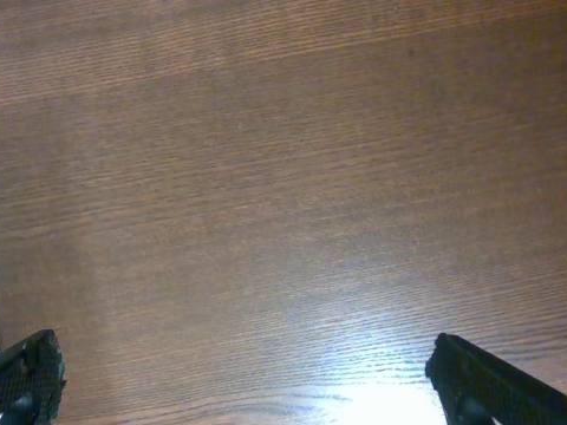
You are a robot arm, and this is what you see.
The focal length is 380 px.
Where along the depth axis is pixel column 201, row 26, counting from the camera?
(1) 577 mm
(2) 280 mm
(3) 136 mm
(2)
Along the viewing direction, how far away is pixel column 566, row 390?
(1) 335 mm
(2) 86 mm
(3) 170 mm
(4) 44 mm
(1)
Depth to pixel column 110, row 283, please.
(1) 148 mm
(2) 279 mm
(2)
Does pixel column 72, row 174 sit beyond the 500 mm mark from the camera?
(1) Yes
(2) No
(2)
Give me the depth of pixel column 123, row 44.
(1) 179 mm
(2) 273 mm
(2)
